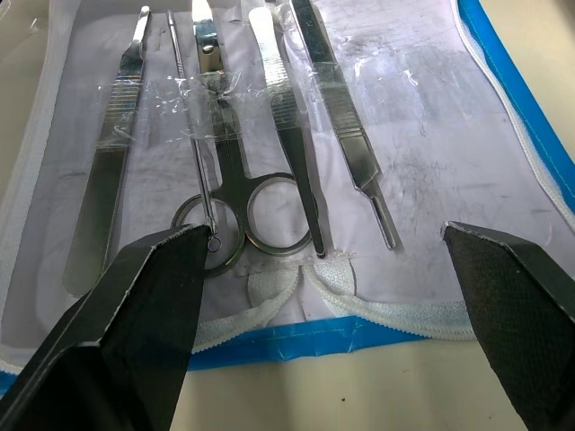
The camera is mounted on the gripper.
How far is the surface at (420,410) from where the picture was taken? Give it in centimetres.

Around 8.4 centimetres.

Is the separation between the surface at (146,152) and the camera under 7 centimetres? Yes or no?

No.

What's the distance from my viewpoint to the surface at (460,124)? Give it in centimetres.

Around 12.6 centimetres.

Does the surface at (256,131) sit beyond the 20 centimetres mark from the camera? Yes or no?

No.

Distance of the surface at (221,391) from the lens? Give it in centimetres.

Around 8.9 centimetres.

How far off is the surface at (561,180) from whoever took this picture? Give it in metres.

Around 0.109 metres.

